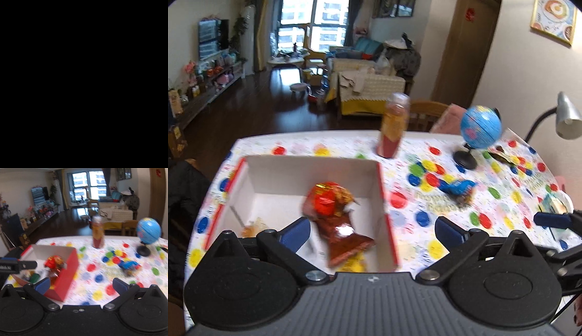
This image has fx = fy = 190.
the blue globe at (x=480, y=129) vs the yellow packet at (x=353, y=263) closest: the yellow packet
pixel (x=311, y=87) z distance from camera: 2657 millimeters
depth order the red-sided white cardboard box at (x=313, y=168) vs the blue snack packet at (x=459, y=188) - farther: the blue snack packet
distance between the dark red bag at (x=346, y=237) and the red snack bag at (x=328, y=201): 70 millimeters
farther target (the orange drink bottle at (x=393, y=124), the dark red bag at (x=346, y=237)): the orange drink bottle
